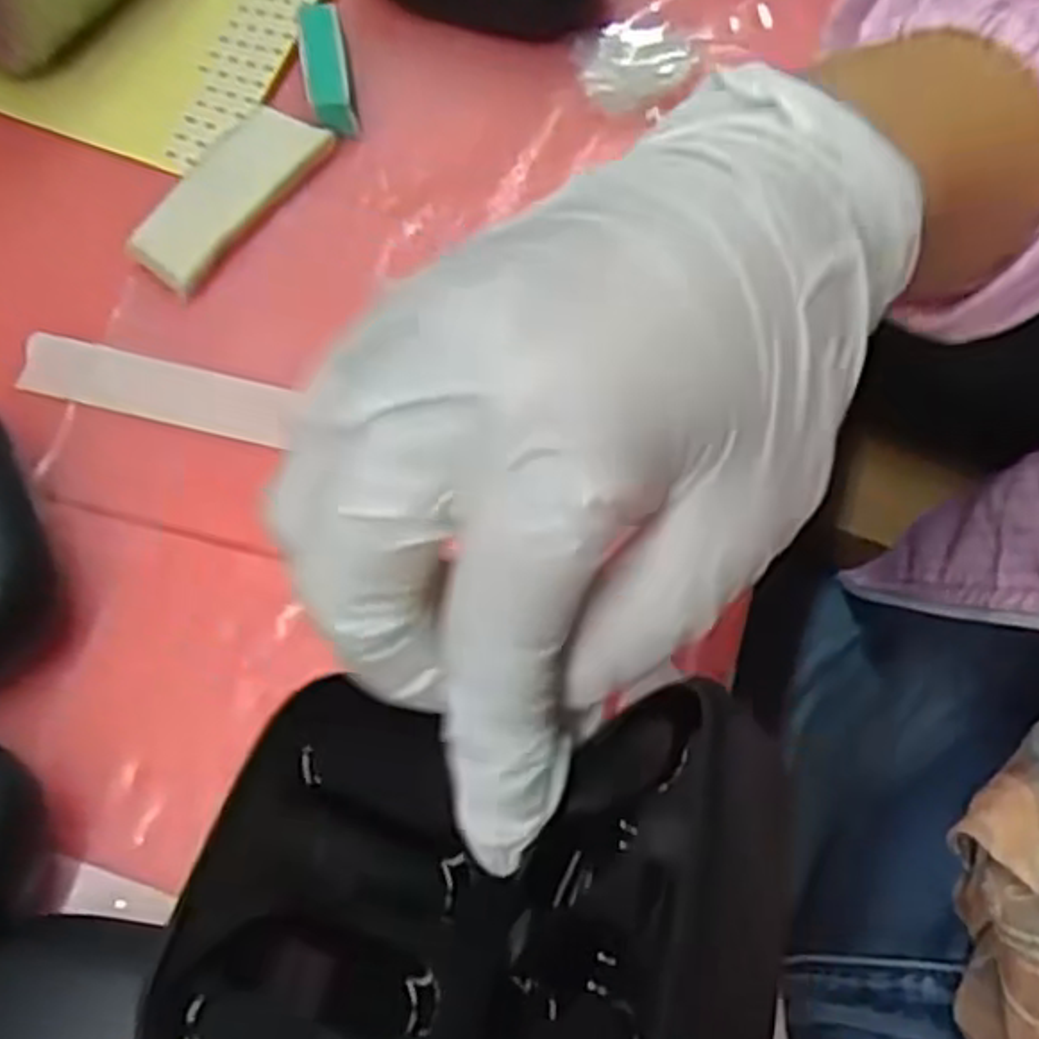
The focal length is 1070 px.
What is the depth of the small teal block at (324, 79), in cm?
34.1
